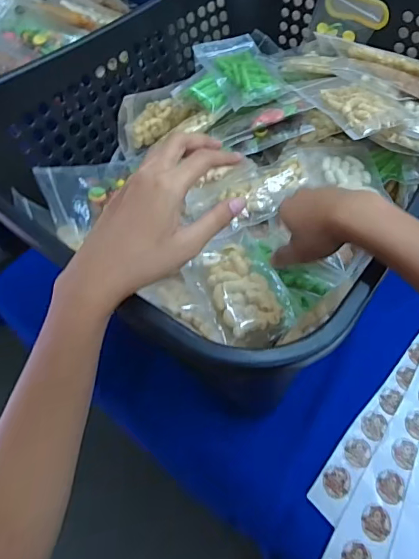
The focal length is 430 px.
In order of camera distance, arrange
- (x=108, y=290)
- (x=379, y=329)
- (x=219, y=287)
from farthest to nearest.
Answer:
1. (x=379, y=329)
2. (x=219, y=287)
3. (x=108, y=290)

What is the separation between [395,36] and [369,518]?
2.003 feet

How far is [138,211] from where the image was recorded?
0.274m

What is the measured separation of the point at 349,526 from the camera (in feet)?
1.742

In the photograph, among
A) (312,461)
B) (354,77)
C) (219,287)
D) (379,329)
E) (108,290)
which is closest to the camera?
(108,290)

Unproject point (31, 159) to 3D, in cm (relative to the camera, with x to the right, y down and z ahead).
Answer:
(-20.7, -14.9, 52.5)

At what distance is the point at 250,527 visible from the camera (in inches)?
21.93

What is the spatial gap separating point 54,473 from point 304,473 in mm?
348

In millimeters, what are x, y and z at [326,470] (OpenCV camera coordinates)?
(143, 210, 559)

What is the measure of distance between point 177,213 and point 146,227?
2.1 centimetres

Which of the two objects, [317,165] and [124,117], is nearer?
[317,165]

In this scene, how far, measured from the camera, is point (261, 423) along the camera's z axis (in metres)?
0.603

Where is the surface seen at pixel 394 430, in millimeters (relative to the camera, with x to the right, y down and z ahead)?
(233, 176, 568)

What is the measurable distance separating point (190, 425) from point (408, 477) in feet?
0.879

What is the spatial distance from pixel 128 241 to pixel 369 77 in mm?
421

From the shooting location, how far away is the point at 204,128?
598 millimetres

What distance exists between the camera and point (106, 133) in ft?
1.955

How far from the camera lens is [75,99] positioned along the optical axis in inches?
20.94

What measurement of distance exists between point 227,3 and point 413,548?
2.475ft

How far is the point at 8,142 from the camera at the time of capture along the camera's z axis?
0.491 metres

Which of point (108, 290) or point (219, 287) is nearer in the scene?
point (108, 290)

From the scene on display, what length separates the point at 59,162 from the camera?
1.836 feet

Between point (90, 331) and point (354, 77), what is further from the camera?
point (354, 77)
